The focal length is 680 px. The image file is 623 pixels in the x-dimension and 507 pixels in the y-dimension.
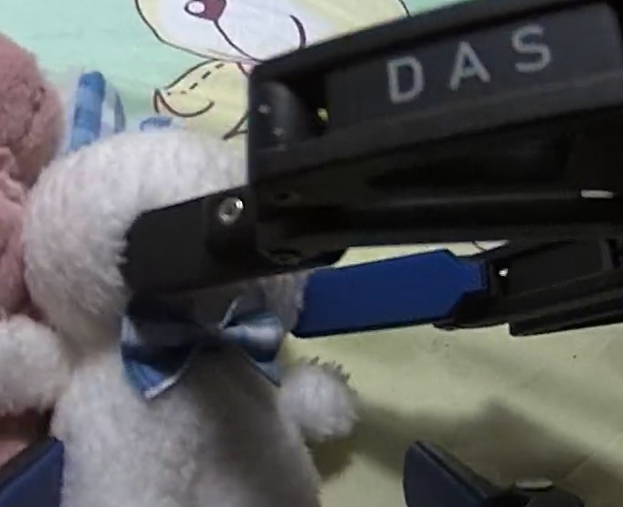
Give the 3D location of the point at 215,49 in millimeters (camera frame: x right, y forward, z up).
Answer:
(-43, 300, 94)

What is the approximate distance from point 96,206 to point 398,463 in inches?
4.91

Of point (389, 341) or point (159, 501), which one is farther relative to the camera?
point (389, 341)

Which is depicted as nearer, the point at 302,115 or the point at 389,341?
the point at 302,115

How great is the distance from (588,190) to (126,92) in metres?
0.220

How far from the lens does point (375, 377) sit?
0.730ft

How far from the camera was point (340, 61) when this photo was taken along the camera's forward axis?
8.3cm

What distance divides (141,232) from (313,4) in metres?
0.243

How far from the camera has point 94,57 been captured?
0.277m

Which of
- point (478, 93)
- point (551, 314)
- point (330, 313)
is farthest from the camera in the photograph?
point (330, 313)

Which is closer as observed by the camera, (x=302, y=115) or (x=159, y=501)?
(x=302, y=115)

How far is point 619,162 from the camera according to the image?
7.5 centimetres

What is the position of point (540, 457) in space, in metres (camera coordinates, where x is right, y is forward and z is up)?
(0.082, 0.220, -0.070)

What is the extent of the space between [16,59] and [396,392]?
0.161m

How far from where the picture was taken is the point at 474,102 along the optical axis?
0.073m

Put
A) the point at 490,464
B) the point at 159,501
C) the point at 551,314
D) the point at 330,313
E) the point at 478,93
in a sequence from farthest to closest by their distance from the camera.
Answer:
the point at 490,464
the point at 330,313
the point at 551,314
the point at 159,501
the point at 478,93

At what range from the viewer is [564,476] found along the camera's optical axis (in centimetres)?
21.7

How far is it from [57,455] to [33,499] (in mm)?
18

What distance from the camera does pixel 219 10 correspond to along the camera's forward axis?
318 millimetres

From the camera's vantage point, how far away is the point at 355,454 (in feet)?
0.670

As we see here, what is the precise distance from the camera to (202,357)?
0.148 metres

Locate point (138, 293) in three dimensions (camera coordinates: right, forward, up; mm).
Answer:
(-36, 137, -8)
